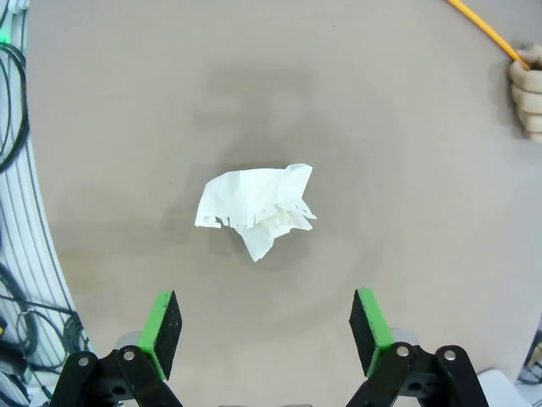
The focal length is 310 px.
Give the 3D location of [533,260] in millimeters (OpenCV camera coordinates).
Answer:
(328, 61, 281)

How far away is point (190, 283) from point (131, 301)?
6.3 cm

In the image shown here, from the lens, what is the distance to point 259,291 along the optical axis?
0.857ft

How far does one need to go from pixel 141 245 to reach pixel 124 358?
170 mm

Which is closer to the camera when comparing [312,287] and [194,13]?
[194,13]

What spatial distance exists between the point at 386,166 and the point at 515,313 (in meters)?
0.294

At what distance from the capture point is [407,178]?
0.244 m

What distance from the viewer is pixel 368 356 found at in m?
0.101

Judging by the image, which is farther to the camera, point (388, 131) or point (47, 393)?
point (47, 393)

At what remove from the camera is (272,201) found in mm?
202

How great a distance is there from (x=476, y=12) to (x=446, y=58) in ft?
0.249

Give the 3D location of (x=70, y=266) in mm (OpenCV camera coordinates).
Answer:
(-190, 51, 244)

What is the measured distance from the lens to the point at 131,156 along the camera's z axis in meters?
0.224

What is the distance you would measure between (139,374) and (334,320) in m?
0.225

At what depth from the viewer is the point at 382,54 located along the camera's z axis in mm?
216

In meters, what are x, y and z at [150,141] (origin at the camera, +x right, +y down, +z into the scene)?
(-0.094, -0.055, 0.222)

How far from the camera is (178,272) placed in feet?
0.827

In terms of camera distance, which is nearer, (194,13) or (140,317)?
(194,13)

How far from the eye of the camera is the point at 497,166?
247 mm

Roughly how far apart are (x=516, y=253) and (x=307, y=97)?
0.296 metres

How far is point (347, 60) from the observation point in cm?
21.6
